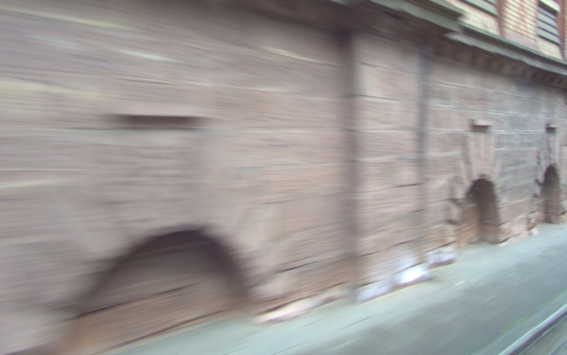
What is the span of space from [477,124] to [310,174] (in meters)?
3.32

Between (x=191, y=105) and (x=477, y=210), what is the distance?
215 inches

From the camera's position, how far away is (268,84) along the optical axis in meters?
3.14

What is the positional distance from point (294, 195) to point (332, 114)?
2.81ft

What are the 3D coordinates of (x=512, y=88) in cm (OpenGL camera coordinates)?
(382, 142, -628)

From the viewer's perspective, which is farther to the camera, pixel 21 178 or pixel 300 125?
pixel 300 125

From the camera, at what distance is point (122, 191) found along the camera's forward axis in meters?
2.41

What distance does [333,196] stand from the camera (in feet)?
12.1

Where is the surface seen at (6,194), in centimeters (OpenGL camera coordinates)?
(-146, -9, -207)

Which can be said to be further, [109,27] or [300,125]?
[300,125]

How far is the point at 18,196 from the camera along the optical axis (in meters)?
2.10

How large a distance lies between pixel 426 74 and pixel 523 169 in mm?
3739

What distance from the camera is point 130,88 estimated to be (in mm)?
2457

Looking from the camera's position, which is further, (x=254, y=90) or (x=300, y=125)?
(x=300, y=125)

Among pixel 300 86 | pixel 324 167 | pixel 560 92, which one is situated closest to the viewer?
pixel 300 86

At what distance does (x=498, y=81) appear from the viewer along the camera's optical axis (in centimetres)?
597

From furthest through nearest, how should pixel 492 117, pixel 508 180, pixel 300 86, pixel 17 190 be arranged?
pixel 508 180 → pixel 492 117 → pixel 300 86 → pixel 17 190

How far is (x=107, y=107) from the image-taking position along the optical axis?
2387mm

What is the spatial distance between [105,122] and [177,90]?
528 millimetres

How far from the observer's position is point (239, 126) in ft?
9.77

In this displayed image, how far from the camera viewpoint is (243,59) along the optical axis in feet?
9.78

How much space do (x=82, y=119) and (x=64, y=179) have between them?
0.35m

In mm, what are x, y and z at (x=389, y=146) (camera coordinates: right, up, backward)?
(1080, 306, -3882)
